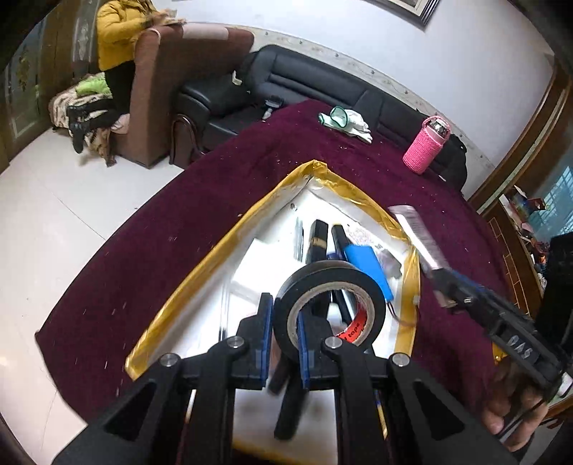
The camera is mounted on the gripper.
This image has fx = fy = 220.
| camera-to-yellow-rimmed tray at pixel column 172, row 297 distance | 12.3 cm. |
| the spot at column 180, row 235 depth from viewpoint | 19.3 cm. |
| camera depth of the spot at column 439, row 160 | 127.5 cm. |
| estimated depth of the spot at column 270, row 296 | 11.3 cm. |
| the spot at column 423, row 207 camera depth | 43.6 cm. |
